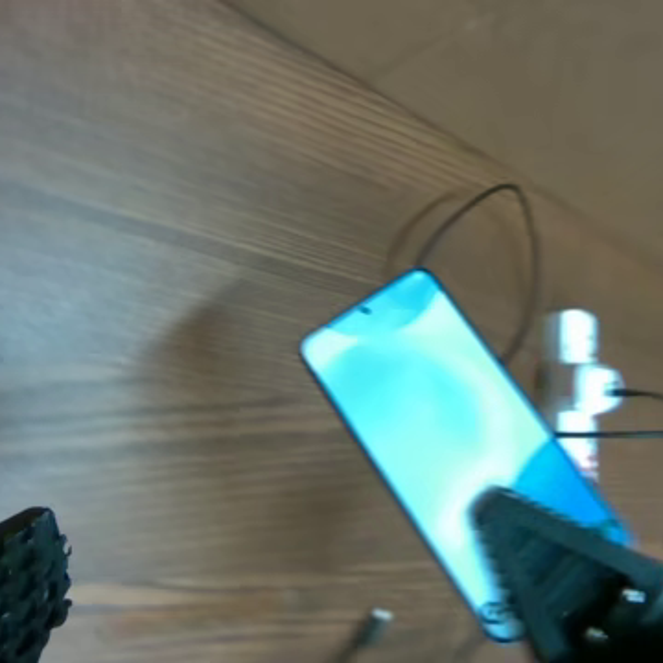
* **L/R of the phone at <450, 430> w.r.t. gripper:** Right.
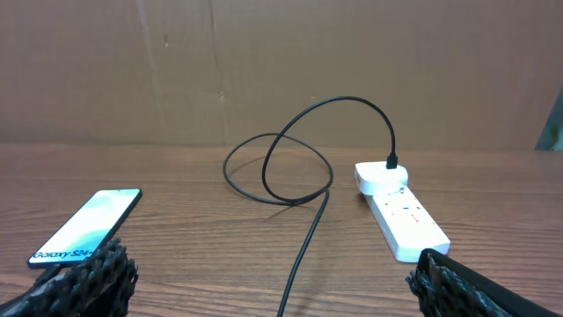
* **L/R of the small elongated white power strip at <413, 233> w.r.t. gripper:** Right.
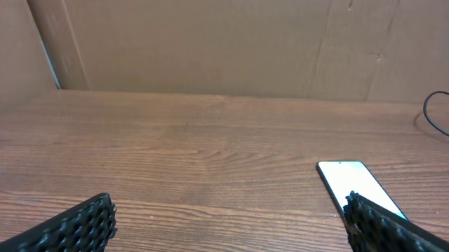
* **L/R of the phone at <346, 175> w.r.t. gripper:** Right.
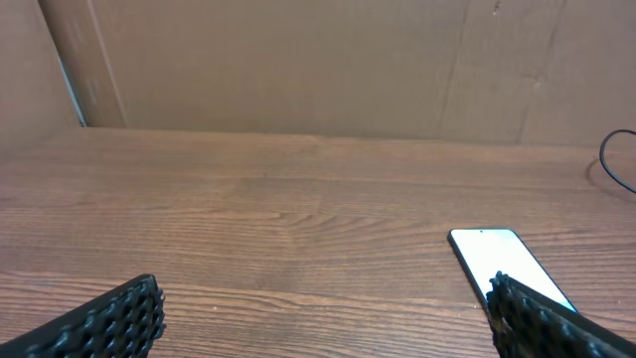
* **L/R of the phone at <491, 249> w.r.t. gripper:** Right.
